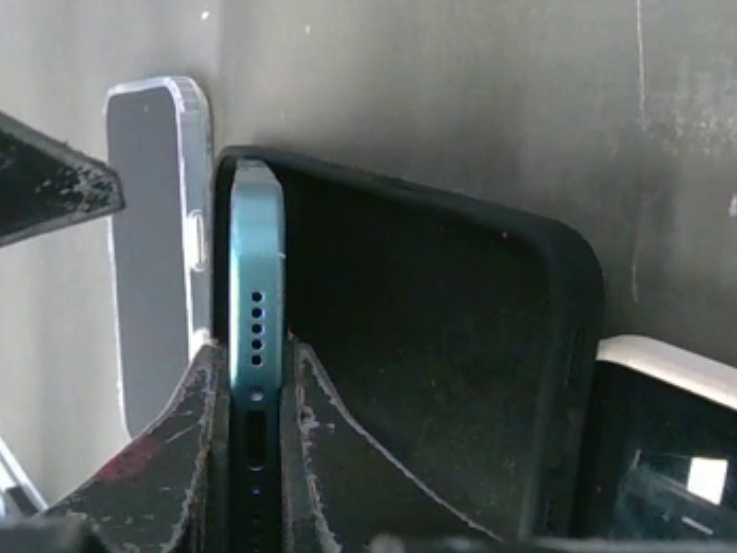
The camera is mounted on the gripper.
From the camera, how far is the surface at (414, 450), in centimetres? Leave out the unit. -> 19
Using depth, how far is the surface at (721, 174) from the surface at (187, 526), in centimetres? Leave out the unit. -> 11
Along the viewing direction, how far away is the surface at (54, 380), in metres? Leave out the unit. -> 0.46
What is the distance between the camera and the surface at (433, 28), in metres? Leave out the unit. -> 0.19
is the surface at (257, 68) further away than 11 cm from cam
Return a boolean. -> true
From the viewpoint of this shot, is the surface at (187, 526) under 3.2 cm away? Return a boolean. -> false
